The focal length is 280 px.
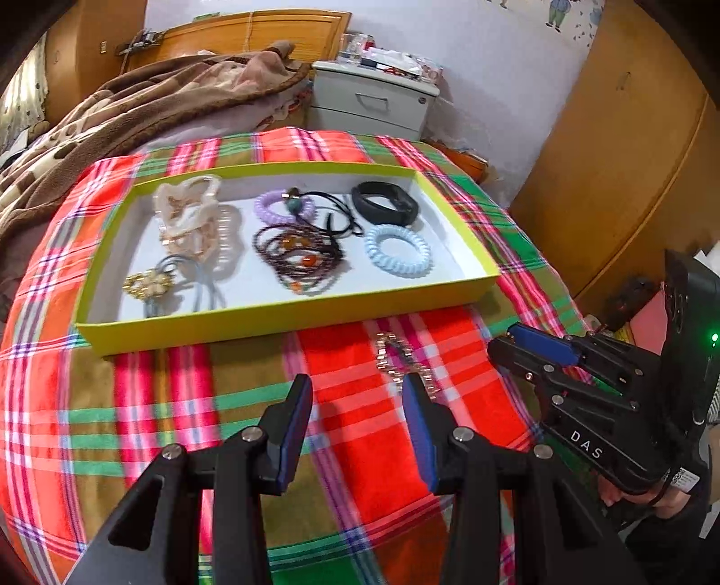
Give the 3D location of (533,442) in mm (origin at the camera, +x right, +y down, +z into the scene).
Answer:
(121, 90, 145)

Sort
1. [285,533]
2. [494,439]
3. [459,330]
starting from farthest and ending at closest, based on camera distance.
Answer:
[459,330] > [494,439] > [285,533]

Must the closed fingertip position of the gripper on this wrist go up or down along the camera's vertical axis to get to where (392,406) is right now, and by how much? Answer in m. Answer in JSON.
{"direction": "down", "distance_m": 0.019}

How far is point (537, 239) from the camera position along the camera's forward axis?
994 mm

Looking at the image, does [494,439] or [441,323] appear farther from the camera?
[441,323]

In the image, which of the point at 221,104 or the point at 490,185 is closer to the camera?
the point at 221,104

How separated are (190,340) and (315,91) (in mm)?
907

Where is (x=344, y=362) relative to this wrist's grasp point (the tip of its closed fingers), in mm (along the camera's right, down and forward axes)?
(-6, -5, 26)

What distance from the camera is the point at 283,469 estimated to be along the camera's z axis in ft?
0.22

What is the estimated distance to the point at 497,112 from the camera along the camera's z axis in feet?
3.02

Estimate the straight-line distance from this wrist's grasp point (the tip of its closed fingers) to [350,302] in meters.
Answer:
0.04

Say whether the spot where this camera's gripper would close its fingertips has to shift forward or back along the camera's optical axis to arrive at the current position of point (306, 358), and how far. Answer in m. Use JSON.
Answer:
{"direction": "forward", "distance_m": 0.021}

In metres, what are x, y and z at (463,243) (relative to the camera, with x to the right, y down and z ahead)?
(0.089, -0.055, 0.213)

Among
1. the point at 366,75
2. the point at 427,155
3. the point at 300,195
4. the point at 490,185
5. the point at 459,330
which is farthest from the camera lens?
the point at 490,185

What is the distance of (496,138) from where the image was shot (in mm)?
1021

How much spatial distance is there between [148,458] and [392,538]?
130 mm

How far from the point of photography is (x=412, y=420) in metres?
0.10

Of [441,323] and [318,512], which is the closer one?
[318,512]

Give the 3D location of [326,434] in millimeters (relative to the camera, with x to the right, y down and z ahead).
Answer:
(-15, 63, 130)

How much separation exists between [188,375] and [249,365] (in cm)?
3.7

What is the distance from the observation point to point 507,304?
216 mm

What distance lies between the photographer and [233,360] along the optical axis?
14.2 centimetres

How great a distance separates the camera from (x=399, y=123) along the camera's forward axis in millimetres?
737

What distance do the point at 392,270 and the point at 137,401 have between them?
0.19 m

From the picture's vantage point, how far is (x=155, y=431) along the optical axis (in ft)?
0.35

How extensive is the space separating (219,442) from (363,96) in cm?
93.1

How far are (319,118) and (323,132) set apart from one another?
1.881ft
